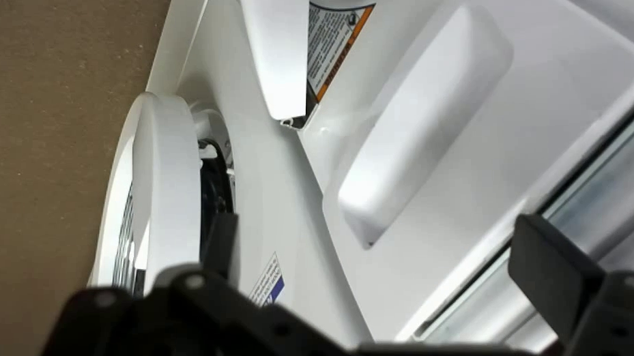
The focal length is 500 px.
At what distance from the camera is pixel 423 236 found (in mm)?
195

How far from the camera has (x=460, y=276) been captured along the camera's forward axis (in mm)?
183

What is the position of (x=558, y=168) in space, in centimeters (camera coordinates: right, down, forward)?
(7.3, -0.3, 15.8)

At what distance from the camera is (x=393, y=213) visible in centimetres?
22.1

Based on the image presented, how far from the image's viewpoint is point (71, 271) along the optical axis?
4.240 feet

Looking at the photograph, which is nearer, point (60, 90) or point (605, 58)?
point (605, 58)

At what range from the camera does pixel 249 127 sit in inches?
16.81

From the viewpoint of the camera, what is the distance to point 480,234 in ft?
0.568

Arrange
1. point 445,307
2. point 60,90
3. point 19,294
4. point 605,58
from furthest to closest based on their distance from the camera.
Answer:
point 19,294
point 60,90
point 445,307
point 605,58

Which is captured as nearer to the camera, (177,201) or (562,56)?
(562,56)

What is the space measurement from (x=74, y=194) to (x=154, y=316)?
3.800ft

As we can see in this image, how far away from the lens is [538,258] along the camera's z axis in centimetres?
14.6

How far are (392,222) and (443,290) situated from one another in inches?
1.63

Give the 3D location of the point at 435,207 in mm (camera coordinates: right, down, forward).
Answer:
(44, 11, 191)

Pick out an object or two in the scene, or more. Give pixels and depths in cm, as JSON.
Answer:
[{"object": "tray", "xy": [540, 93], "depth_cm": 16.4}]

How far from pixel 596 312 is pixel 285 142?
0.903ft

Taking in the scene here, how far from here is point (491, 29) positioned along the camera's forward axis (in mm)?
188

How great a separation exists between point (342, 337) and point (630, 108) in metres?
0.165
